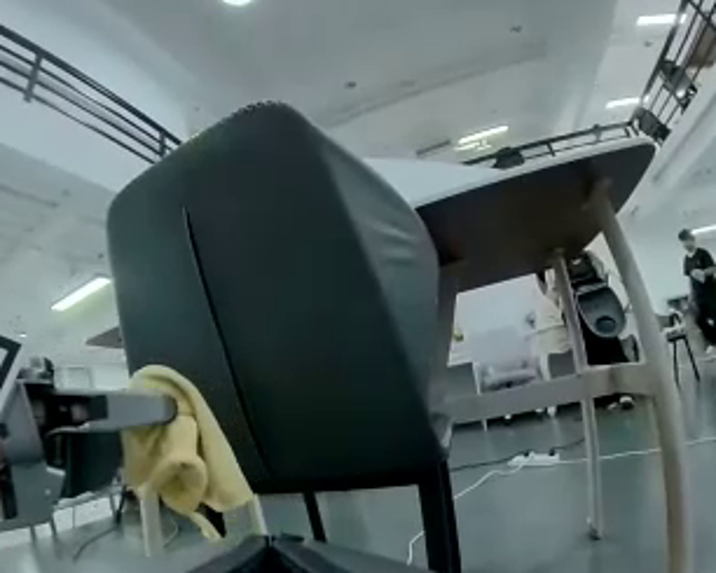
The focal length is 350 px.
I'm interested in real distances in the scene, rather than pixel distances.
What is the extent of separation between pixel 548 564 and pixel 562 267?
0.710m

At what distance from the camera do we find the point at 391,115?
749.8 centimetres

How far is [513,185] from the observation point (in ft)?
1.642

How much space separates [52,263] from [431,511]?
14.785ft

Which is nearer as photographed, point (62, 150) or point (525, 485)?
point (525, 485)

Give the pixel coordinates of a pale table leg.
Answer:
[672, 473]

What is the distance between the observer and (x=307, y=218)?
13.52 inches

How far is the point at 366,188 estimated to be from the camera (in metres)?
0.371

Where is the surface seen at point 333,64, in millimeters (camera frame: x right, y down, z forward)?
(-282, -3923, 5984)

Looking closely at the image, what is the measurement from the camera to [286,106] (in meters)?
0.364

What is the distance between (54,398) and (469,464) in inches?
81.03

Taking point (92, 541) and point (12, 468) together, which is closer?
point (12, 468)

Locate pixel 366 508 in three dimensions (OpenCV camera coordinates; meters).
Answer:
(0.073, 0.964, 1.377)

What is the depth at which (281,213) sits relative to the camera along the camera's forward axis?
0.348 meters

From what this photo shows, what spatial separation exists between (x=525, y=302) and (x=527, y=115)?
21.339ft

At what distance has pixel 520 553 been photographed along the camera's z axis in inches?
29.76

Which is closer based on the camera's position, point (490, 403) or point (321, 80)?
point (490, 403)

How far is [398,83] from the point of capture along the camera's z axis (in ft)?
22.262
